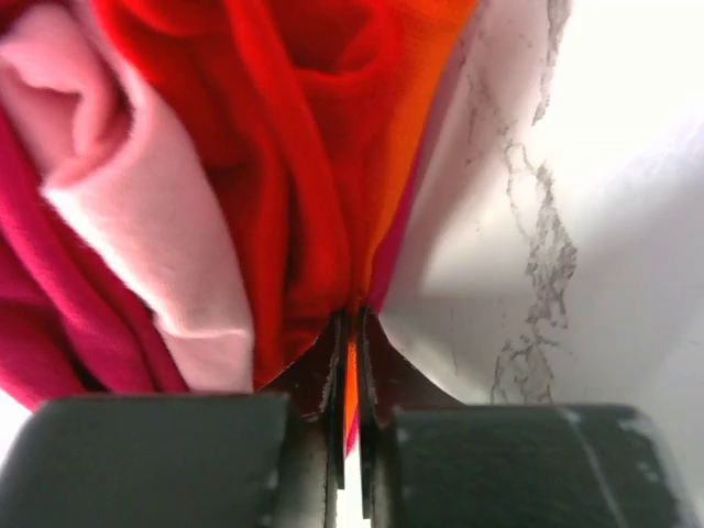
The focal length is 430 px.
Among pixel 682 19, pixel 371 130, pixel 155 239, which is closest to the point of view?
pixel 682 19

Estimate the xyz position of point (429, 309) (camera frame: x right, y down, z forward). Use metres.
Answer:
(0.021, 0.013, 0.130)

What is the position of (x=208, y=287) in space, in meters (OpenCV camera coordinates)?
(-0.034, 0.005, 0.097)

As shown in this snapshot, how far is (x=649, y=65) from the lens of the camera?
6.8 centimetres

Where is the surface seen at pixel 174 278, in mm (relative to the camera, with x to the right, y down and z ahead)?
(-38, 3, 90)

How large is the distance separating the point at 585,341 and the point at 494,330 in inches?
0.96

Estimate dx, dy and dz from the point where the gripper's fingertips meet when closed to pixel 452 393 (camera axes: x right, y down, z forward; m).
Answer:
(0.031, 0.020, -0.018)

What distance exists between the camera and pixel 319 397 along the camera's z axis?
2.98 inches

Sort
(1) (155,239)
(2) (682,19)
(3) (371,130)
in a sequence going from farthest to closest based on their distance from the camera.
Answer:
(3) (371,130) > (1) (155,239) > (2) (682,19)

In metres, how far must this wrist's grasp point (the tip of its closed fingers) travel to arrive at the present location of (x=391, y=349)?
0.046

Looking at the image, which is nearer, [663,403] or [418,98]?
[663,403]

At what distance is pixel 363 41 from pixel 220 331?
7.5 centimetres

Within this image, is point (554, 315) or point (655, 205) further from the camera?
point (554, 315)

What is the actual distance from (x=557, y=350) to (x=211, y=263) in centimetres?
8.0

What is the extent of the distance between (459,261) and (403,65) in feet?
0.165

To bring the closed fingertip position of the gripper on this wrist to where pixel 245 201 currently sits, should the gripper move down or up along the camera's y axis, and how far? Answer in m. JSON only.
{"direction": "up", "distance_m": 0.034}

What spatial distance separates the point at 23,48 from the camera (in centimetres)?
8.3

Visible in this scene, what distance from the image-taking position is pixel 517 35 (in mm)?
84

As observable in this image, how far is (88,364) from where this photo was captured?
0.336 ft

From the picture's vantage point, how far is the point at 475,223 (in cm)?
10.6

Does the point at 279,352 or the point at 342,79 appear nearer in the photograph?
the point at 342,79

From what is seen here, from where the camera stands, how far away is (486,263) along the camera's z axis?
0.107 meters

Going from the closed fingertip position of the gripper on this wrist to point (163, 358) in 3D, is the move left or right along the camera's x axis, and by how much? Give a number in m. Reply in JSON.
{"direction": "left", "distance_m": 0.047}

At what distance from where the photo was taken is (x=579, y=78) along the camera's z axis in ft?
0.253

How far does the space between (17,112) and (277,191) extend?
0.177ft

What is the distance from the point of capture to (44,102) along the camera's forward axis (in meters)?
0.086

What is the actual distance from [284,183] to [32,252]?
2.18 inches
